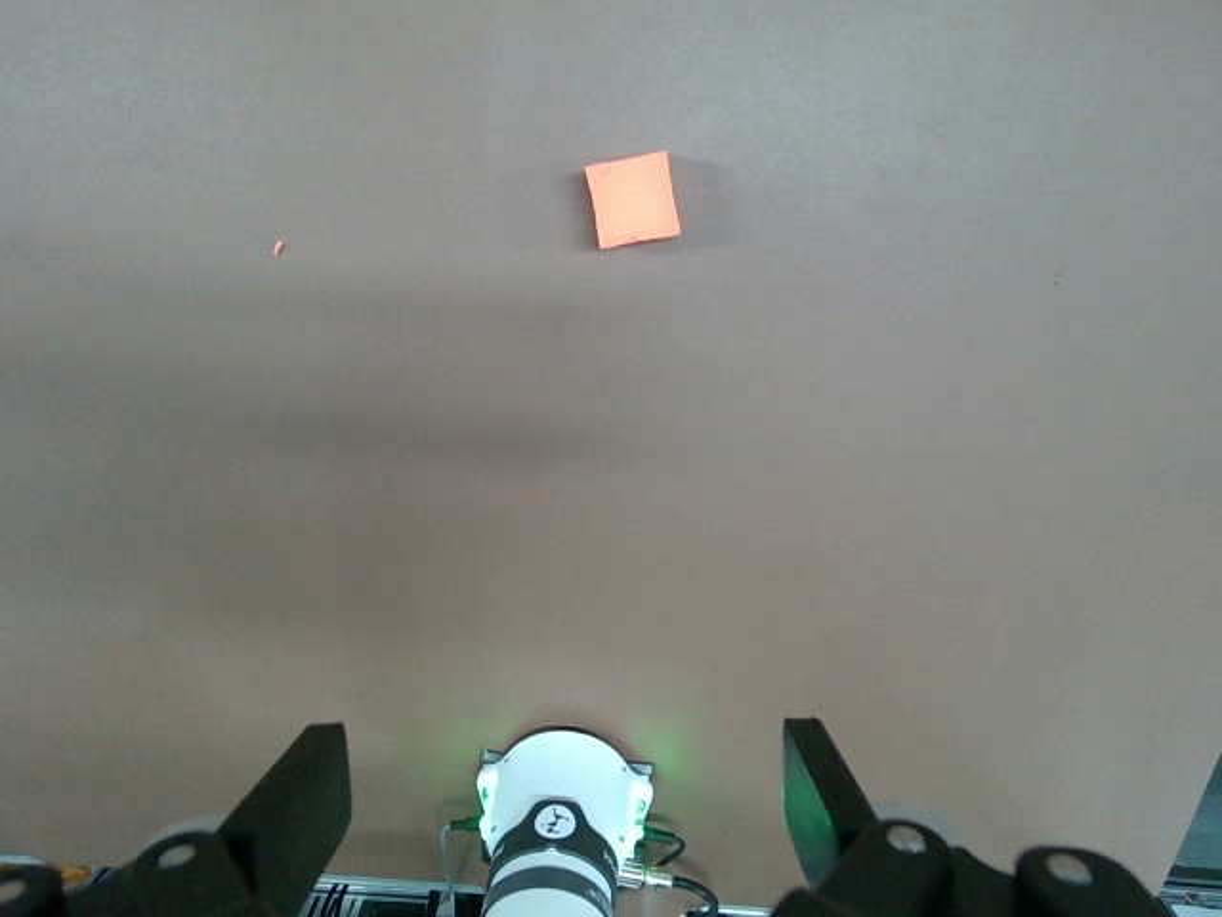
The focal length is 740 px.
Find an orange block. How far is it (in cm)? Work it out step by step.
Position in the image: (632, 199)
Opposite edges: (625, 159), (641, 243)
Span in the image = sqrt((641 - 625)^2 + (243 - 159)^2) = 86 px
Real span ≈ 6.1 cm
Distance = focal length * real span / span in the image = 740 * 6.1 / 86 = 52.5 cm
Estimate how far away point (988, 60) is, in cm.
54.4
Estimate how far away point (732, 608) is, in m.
0.715
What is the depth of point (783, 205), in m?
0.587
